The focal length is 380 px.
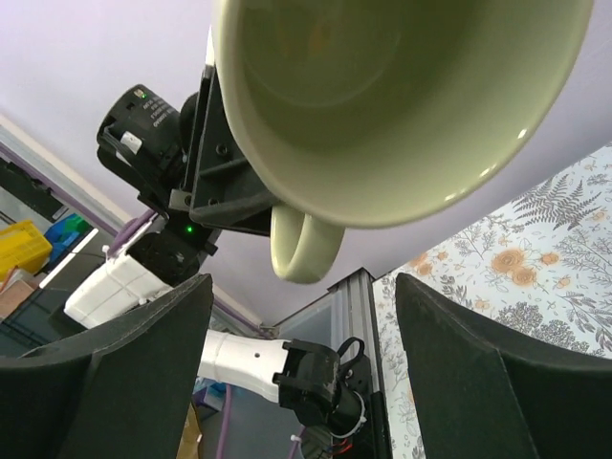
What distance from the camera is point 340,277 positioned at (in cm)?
79.2

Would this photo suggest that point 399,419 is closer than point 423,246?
Yes

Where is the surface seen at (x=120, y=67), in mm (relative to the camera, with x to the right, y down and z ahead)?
(-294, -264, 590)

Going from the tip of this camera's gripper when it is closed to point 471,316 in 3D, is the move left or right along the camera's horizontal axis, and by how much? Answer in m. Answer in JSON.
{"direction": "right", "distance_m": 0.045}

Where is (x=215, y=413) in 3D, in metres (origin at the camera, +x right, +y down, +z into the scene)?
(-0.184, 0.365, 0.759)

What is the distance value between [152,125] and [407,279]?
8.81 inches

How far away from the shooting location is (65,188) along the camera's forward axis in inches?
26.57

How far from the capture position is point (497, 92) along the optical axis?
0.109 metres

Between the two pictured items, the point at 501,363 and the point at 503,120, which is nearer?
the point at 501,363

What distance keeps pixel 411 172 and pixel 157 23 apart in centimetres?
58.3

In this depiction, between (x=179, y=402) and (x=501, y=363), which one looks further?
(x=179, y=402)

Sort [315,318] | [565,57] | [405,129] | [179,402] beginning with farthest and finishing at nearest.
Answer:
[315,318] > [405,129] > [179,402] > [565,57]

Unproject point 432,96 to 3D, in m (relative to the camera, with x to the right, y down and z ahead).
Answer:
(0.045, -0.048, 0.132)

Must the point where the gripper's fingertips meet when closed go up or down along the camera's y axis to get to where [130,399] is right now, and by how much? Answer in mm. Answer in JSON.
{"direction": "down", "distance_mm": 17}

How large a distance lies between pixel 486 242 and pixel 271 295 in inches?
17.81

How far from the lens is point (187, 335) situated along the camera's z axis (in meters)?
0.120

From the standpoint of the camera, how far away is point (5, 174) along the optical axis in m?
0.688

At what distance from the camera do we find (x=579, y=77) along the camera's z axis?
1.825ft

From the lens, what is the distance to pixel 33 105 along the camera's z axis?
630 millimetres

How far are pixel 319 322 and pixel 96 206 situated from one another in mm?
485

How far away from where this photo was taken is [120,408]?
0.255ft

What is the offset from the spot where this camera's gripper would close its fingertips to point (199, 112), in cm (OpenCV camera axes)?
(-6.1, -8.9, 6.8)

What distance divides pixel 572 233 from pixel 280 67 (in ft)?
1.650

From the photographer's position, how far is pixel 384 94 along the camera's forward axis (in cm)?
14.7

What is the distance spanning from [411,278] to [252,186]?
0.267 ft

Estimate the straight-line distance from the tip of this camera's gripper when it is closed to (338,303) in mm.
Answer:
623

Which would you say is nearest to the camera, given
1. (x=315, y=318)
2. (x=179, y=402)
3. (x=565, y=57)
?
(x=565, y=57)
